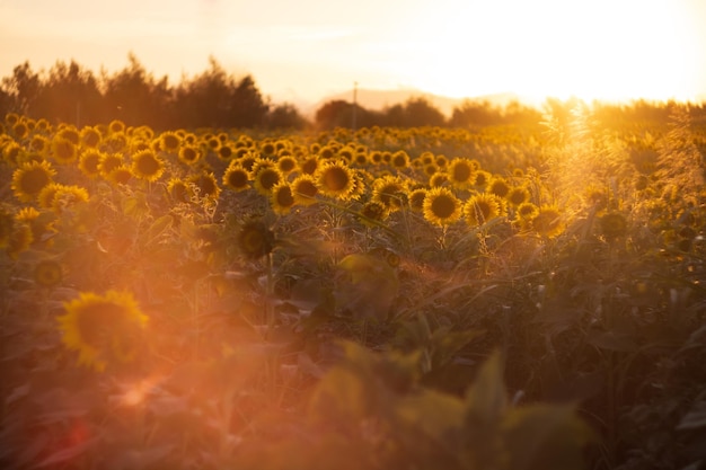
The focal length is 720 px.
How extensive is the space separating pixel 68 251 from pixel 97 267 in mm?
110

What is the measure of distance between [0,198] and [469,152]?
7.65m

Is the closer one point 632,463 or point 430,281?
point 632,463

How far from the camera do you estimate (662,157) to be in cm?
429

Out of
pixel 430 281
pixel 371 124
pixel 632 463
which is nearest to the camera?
pixel 632 463

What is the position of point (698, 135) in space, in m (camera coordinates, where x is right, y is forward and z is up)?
(4.23, 8.75, 1.21)

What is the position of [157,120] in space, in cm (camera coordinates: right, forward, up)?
(-623, 2280, 367)

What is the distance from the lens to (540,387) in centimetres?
235

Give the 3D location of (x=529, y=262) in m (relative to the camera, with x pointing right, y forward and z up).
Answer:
(0.65, 2.62, -0.10)

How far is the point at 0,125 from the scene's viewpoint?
8195 millimetres

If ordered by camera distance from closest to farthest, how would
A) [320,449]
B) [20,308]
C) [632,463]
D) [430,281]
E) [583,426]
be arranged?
[583,426]
[320,449]
[632,463]
[20,308]
[430,281]

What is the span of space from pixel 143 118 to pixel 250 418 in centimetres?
2086

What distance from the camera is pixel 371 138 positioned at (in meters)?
15.4

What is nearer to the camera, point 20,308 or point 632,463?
point 632,463

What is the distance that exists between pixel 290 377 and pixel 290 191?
49.5 inches

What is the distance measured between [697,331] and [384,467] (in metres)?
1.11

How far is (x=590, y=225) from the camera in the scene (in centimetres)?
262

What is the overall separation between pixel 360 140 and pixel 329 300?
482 inches

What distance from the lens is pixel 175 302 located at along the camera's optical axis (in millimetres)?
2281

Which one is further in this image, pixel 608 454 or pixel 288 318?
pixel 288 318

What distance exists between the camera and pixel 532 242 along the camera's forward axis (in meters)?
3.24

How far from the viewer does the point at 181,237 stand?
2.58 m

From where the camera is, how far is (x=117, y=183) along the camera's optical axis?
4.39 meters
